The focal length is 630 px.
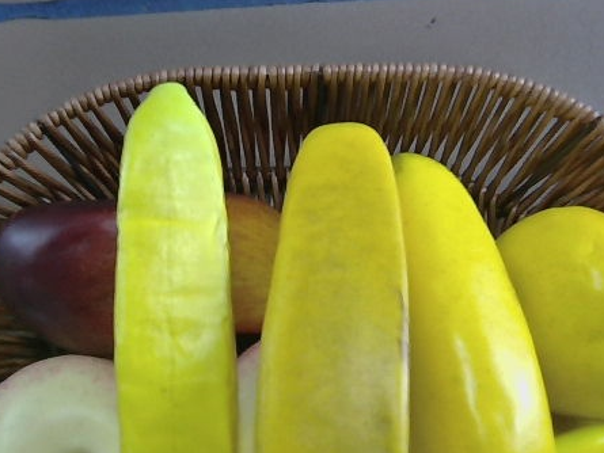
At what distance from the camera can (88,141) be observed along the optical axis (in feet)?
0.80

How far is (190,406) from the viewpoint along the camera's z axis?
0.17m

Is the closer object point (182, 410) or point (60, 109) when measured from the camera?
point (182, 410)

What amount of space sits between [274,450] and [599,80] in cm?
24.1

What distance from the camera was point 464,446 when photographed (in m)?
0.17

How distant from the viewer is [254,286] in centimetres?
22.3

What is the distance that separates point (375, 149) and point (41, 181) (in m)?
0.14

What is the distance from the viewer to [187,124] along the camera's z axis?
200mm

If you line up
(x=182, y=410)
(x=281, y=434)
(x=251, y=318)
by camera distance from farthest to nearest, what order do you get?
(x=251, y=318)
(x=182, y=410)
(x=281, y=434)

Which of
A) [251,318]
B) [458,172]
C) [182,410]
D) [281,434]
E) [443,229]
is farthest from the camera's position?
[458,172]

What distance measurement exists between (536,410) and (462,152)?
0.392 ft

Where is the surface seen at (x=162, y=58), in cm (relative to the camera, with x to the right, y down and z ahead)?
(-6.3, -7.6, 28.1)

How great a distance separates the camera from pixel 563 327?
0.685 feet

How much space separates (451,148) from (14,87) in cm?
19.5

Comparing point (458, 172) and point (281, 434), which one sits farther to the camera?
point (458, 172)

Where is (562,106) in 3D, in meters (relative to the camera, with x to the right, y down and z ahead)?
(0.098, -0.046, 0.243)

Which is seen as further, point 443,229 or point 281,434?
point 443,229

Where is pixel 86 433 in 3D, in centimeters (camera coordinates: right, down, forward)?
(-6.9, 6.6, 19.6)

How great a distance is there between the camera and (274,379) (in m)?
0.13

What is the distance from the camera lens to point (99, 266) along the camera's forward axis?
21.3cm

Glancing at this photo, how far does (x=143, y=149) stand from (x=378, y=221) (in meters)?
0.09

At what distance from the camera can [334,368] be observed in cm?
12.9

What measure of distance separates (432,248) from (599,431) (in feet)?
0.29
